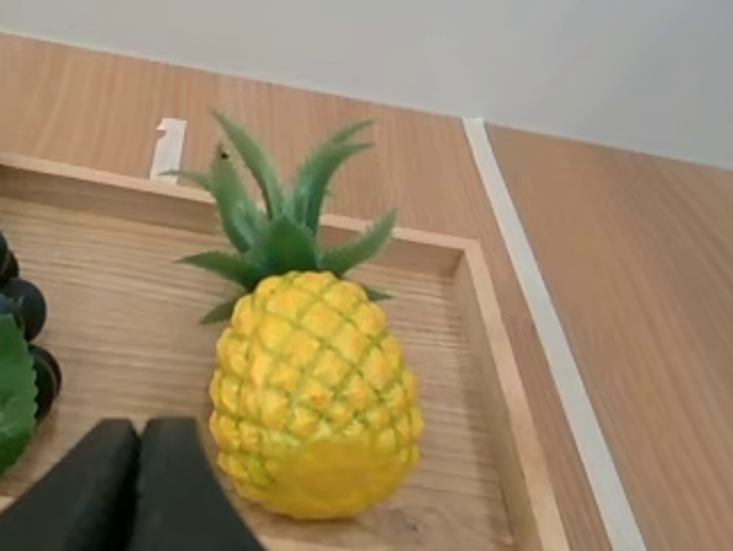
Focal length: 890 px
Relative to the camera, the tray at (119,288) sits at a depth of 30.6 centimeters.
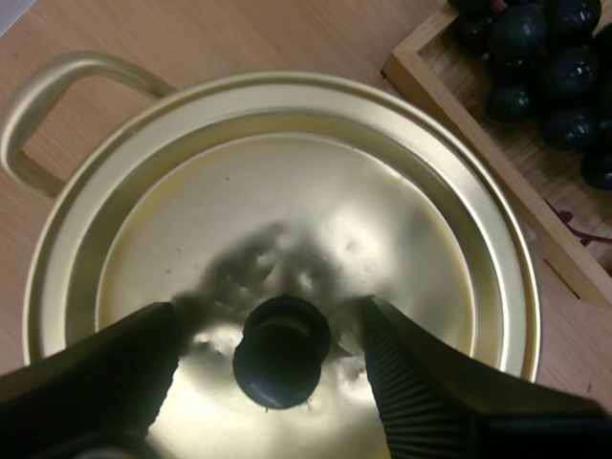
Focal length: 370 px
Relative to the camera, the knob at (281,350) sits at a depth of 10.6 centimeters.
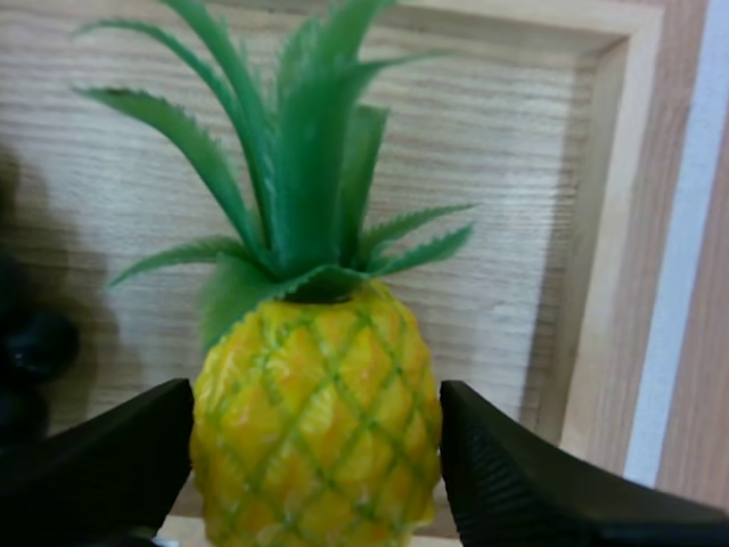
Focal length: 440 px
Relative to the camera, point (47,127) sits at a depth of 12.4 centimeters.
